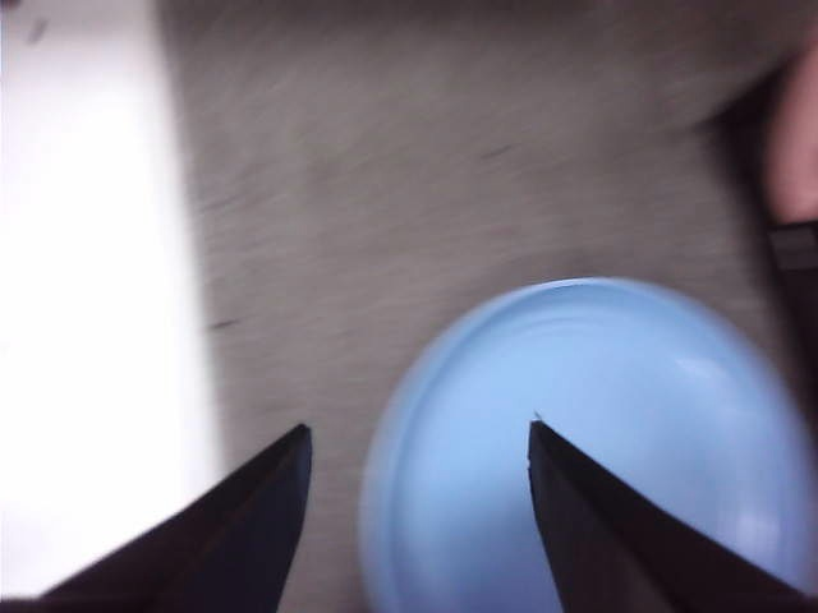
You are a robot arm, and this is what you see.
Measured left/right from the fingertips, the blue plate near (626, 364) sits 9.6 cm to the right.
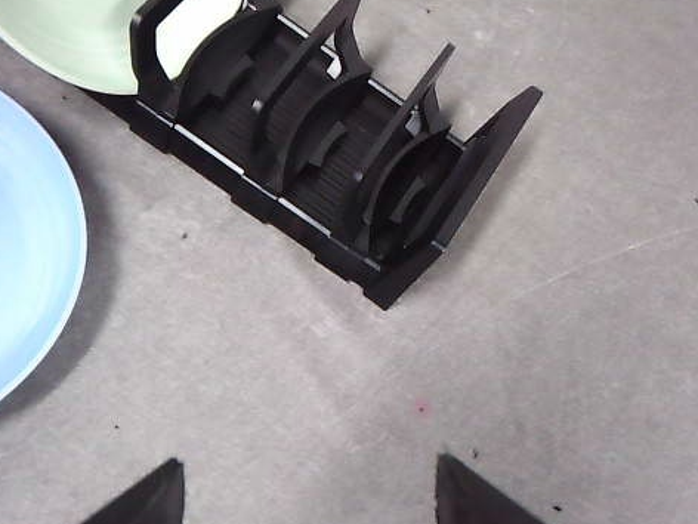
Measured left/right from the fingertips, the green plate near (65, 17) sits 12.0 cm to the left.
